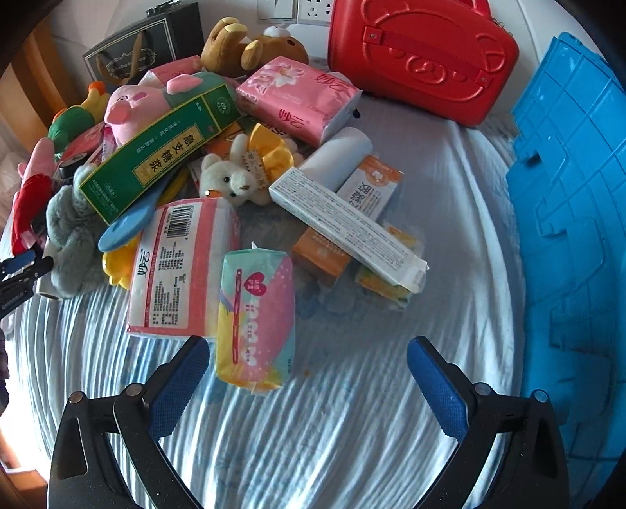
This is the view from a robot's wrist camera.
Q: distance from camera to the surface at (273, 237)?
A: It's about 24.8cm away.
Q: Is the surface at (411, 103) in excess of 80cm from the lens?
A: no
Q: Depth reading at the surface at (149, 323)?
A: Close to 14.3cm.
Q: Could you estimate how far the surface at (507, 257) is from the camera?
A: The camera is 23.2cm from the surface at (507, 257).
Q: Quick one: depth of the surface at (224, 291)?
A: Depth: 14.2cm.
